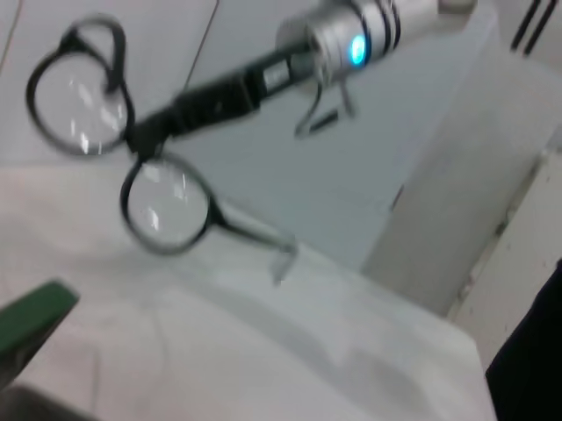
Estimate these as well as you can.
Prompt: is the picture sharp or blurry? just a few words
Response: quite blurry, soft focus

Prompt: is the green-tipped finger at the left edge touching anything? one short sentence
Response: no, it doesn't look like it's touching anything.

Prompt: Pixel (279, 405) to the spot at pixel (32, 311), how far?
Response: Approximately 225 millimeters

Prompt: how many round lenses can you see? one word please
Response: two

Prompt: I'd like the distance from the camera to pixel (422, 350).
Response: Approximately 644 millimeters

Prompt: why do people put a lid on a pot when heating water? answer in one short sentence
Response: it traps the heat so the water boils faster.

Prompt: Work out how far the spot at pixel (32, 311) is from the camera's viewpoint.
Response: Approximately 235 millimeters

